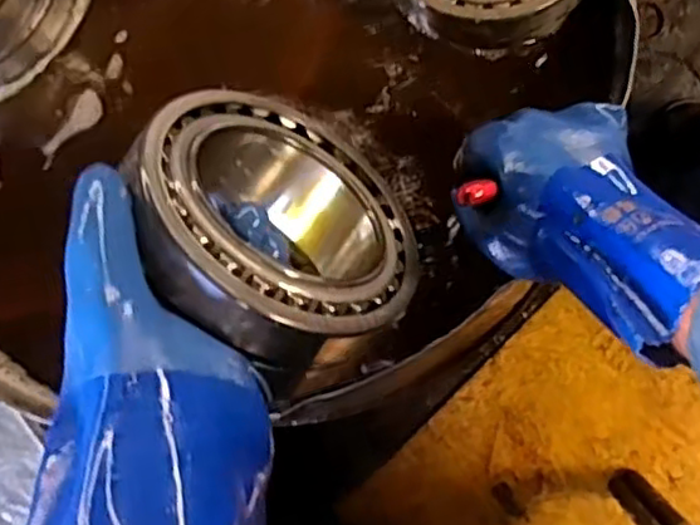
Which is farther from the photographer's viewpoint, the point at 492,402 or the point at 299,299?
the point at 492,402

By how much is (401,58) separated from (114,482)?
33.9cm

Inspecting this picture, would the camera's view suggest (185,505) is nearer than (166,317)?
Yes

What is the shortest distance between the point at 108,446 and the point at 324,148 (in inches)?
8.77

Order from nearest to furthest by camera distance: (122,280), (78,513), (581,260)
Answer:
(78,513)
(122,280)
(581,260)

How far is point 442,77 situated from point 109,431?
32.5 cm

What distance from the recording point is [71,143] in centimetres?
54.6

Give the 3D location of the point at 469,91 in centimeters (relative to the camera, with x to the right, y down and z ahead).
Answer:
(8.4, -12.0, 53.3)

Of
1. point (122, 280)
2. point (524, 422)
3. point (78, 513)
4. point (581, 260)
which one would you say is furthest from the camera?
point (524, 422)

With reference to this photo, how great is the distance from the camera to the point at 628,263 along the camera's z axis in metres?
0.379

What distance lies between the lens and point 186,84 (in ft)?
1.798

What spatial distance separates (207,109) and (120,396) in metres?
0.172

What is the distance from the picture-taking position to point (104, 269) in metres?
0.348

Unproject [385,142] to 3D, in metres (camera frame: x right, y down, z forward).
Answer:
(0.026, -0.083, 0.532)

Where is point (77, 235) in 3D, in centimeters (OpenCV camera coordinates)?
(-11.2, -1.3, 34.9)

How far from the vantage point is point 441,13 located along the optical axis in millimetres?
506

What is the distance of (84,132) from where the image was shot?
1.790 ft

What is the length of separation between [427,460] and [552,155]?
436 mm

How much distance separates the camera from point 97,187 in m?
0.362

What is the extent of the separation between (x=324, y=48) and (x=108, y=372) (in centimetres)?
29.6

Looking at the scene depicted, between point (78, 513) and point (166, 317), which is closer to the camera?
point (78, 513)

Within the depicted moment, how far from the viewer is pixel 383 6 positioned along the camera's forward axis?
54.3cm

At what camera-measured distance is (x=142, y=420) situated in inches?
13.13
